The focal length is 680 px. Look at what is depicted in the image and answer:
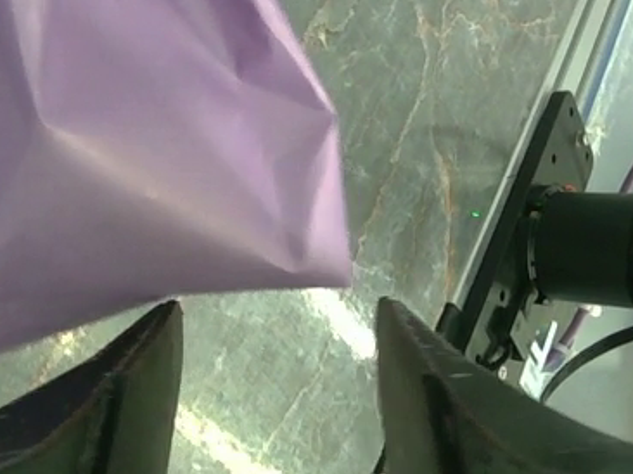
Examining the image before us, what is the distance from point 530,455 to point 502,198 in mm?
328

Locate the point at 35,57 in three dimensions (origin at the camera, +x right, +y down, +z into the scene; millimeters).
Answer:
(-38, -24, 90)

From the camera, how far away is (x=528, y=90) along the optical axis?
0.406 metres

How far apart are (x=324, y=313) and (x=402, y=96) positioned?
0.345 ft

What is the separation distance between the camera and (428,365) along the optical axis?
0.346 ft

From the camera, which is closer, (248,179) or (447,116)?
(248,179)

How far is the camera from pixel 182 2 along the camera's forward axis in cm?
11.6

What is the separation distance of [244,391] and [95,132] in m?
0.156

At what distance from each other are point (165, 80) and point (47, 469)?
2.68 inches

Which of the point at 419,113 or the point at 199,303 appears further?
the point at 419,113

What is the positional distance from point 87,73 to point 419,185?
0.768 ft

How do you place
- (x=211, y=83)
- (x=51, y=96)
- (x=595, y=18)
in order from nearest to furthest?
(x=51, y=96) < (x=211, y=83) < (x=595, y=18)

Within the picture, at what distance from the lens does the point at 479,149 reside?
36.4 cm

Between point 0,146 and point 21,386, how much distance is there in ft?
0.334

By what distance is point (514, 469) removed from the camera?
64mm

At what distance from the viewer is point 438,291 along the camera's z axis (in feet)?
1.109

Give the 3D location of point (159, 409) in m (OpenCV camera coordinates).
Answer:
(-0.028, 0.031, 0.121)

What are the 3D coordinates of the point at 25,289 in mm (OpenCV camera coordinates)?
(-47, 9, 107)

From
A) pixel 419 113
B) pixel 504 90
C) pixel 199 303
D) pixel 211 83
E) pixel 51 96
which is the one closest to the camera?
pixel 51 96

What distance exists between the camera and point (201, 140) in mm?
116

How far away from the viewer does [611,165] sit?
513 mm

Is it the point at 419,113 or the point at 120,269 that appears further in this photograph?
the point at 419,113

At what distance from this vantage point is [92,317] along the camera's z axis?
0.119 metres
